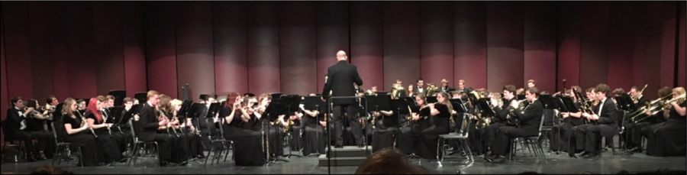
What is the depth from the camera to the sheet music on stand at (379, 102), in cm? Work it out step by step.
Edge pixels: (366, 103), (390, 102)
Physical span across the line of sight ≈ 34.3 cm
Span in pixels = √((390 - 366)² + (103 - 102)²) = 24 px
Focal length ≈ 490 px
Depth = focal length · physical span / span in pixels = 490 · 34.3 / 24 = 700.3 cm
